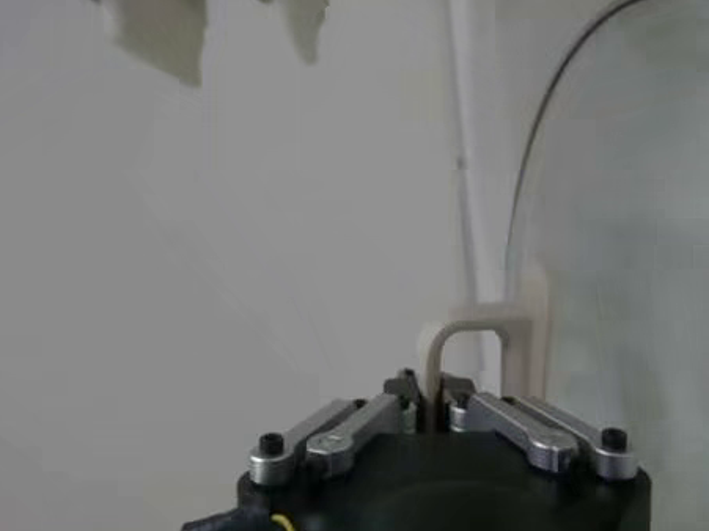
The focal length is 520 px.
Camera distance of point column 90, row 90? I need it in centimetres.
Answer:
51.9 centimeters
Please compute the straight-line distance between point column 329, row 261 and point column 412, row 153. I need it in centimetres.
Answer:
14.0 centimeters
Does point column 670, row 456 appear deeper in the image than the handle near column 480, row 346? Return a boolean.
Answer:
False
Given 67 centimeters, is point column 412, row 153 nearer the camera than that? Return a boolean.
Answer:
True
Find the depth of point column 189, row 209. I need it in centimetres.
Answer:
53.4 centimeters
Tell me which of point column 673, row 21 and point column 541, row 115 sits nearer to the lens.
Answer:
Point column 673, row 21
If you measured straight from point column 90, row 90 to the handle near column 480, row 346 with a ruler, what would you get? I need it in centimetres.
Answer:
46.8 centimeters
